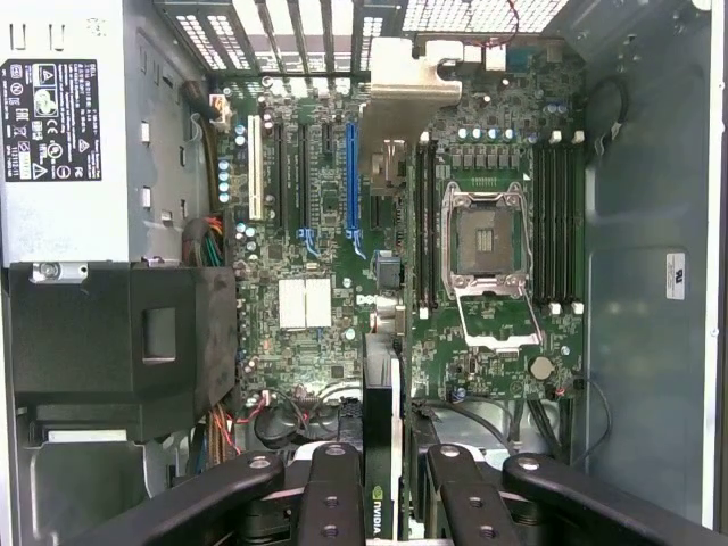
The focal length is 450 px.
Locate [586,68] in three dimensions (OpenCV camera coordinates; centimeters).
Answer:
(19.4, -18.2, 38.4)

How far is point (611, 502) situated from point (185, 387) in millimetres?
244

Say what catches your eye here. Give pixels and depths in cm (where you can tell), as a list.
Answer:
- gpu (393, 159)
- motherboard (306, 306): 38.4 cm

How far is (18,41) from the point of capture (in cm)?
23.4

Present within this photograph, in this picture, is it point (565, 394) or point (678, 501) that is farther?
point (565, 394)

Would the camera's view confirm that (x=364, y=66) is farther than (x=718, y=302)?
Yes

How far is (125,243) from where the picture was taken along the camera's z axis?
0.240 metres

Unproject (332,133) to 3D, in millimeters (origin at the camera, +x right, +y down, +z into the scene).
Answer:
(-26, -124, 384)

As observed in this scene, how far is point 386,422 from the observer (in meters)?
0.129

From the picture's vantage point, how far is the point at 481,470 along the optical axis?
10.4 cm

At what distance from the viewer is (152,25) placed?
274 mm

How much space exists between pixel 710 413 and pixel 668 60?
0.731ft

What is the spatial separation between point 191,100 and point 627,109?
326mm

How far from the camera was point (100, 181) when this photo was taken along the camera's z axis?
23.9cm

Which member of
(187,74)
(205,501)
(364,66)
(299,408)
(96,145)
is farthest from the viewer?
(299,408)

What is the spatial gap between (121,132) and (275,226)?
0.161 metres

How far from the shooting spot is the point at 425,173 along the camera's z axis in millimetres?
389

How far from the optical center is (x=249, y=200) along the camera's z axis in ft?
1.264
